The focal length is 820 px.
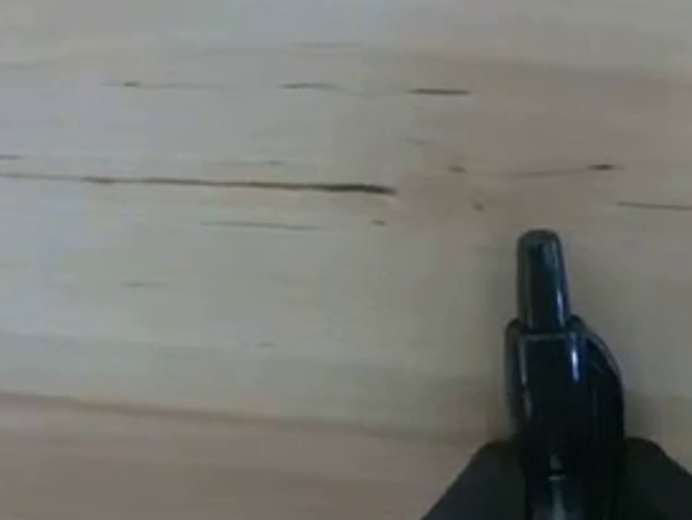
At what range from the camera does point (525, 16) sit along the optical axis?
8.6cm

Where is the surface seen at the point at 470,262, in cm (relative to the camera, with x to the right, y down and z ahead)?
(1.4, 0.0, 9.3)

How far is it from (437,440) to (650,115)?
45mm

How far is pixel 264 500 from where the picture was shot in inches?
4.06

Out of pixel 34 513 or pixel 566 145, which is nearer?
pixel 566 145

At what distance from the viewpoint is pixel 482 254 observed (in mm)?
92

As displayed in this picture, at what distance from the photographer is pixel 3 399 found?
10.5cm

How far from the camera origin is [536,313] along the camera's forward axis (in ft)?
0.30

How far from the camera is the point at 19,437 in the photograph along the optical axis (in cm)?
10.6

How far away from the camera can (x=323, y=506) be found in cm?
10.2

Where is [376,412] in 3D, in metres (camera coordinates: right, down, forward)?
(0.004, 0.018, 0.098)

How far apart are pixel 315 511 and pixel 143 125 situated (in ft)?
0.16

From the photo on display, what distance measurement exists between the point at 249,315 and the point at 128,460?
0.03 m

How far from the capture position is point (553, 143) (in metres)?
0.09

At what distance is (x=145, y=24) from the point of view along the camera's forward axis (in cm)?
9.2

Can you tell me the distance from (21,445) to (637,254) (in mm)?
78

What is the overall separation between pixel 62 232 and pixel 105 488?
32 mm

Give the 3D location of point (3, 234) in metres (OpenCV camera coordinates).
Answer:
(-0.038, -0.003, 0.100)

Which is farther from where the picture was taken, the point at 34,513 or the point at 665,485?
the point at 34,513

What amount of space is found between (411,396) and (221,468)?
2.5 centimetres
